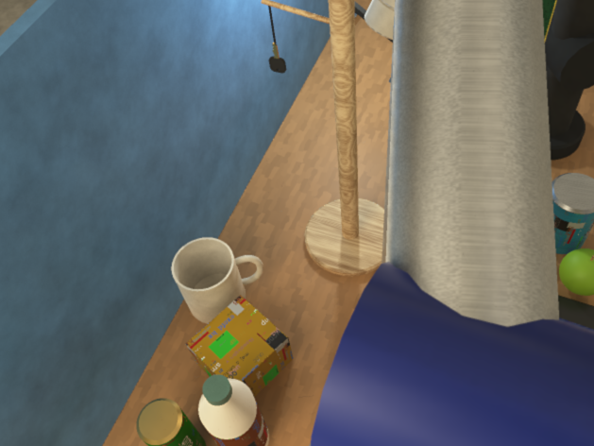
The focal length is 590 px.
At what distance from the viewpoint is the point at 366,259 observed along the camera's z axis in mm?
910

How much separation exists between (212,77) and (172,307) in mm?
380

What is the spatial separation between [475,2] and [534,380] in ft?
0.50

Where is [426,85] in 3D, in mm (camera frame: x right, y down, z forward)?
(53, -56, 242)

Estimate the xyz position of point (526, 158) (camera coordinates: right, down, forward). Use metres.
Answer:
(0.087, -0.025, 0.226)

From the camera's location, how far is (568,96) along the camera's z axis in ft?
3.02

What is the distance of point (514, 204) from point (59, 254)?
23.27 inches

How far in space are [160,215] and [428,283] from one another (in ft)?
2.33

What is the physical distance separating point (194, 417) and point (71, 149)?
0.39 meters

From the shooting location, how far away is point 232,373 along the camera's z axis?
761 mm

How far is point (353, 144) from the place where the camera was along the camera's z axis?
30.06 inches

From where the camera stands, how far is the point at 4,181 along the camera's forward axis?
585 mm

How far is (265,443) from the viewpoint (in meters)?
0.76

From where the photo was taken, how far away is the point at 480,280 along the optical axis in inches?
8.22

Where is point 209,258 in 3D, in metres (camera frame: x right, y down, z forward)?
(-0.132, 0.053, 0.895)

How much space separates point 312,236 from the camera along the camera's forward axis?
944 mm

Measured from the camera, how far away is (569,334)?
203 millimetres

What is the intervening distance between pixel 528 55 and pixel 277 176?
81.3 centimetres
